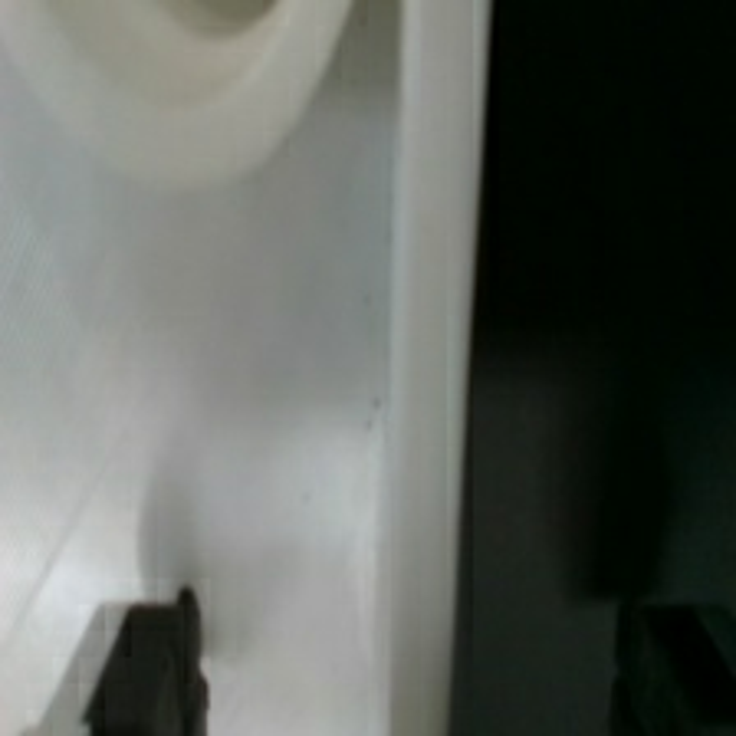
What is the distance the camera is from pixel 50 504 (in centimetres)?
10.8

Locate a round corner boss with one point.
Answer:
(231,83)
